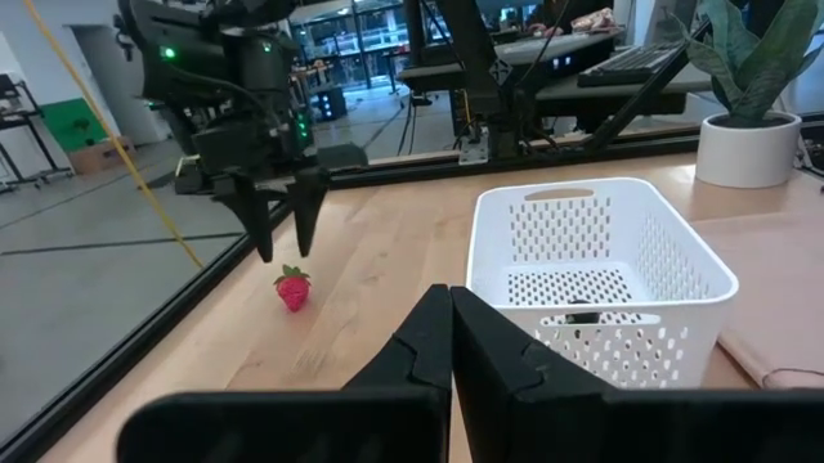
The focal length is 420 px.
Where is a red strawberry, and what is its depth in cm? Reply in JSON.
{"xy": [292, 282], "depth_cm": 41.5}
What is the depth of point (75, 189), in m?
4.435
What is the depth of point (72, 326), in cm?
199.2
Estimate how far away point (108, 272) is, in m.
2.504
